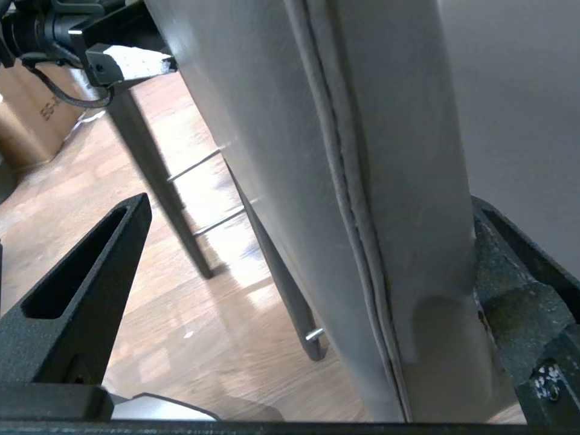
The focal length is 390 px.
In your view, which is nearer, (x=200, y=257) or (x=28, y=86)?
(x=200, y=257)

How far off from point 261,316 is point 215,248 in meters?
0.281

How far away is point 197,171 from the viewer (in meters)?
1.383

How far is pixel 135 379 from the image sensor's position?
85.9 cm

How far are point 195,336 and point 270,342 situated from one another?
0.188 metres

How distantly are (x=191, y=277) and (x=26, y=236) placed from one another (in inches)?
27.73

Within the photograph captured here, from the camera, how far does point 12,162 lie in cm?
160.7

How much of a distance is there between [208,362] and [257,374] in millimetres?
119

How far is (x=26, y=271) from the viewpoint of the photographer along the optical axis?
3.770 feet

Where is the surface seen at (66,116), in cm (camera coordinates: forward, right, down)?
(171.9, -102.7, -46.5)

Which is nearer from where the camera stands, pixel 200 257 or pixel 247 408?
pixel 247 408

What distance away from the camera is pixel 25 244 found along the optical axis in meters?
1.255

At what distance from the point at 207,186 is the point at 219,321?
0.536 meters

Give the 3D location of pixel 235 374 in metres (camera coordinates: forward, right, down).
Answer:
(0.803, -0.115, 0.329)

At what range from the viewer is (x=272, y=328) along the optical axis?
0.859 m

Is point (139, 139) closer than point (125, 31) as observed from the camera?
No

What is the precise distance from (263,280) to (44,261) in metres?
0.724

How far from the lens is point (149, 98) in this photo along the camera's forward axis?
200.8cm

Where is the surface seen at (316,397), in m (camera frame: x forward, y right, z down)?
(0.729, 0.050, 0.339)

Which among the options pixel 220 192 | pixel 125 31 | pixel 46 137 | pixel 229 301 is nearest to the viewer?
pixel 125 31

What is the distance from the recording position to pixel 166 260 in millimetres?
1107

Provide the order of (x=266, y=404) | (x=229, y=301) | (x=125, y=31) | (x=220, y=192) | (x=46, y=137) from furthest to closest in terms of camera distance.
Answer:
1. (x=46, y=137)
2. (x=220, y=192)
3. (x=229, y=301)
4. (x=266, y=404)
5. (x=125, y=31)

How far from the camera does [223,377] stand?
2.630 feet
